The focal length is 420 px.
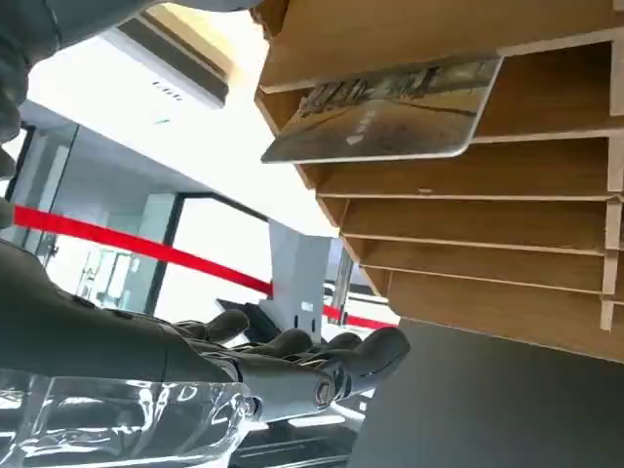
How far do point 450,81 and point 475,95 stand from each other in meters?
0.01

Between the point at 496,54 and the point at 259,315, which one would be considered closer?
the point at 496,54

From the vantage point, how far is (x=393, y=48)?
12.1 cm

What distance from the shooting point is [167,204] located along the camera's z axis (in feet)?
13.09

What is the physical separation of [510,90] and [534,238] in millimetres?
55

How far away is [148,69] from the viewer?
26.0cm

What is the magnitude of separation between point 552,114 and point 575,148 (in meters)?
0.03

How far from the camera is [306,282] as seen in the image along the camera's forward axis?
1.60 metres

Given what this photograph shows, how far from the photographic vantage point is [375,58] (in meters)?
0.12

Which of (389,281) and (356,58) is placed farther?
(389,281)

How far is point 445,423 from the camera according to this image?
250 mm

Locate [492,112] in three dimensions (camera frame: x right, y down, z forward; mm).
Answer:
(53, -36, 125)

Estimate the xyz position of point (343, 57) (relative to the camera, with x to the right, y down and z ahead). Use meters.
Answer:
(0.010, -0.055, 0.131)

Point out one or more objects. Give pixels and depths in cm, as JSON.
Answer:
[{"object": "box", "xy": [508, 224], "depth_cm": 15.8}, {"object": "card", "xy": [386, 108], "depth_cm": 11.0}]

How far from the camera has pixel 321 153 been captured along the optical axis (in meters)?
0.11

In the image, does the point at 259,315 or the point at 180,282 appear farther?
the point at 180,282

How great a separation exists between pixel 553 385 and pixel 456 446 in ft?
0.21

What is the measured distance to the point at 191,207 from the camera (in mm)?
3836
